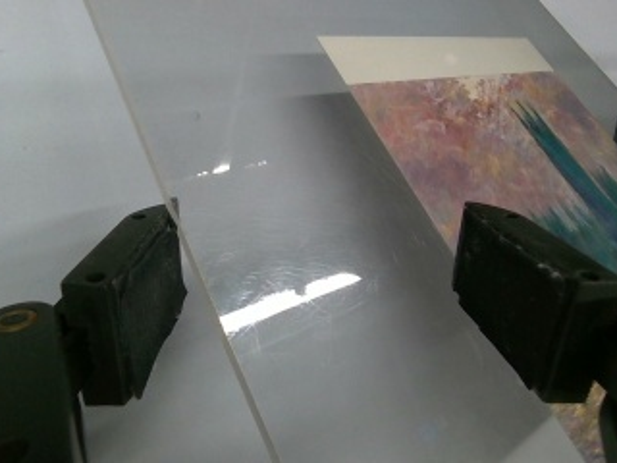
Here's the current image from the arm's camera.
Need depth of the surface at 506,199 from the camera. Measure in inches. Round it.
5 inches
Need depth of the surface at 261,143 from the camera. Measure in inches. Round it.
6 inches
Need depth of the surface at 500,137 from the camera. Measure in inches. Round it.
6 inches
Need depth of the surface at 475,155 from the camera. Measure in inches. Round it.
6 inches
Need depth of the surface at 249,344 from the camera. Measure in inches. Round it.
5 inches
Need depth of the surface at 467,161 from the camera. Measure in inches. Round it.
5 inches
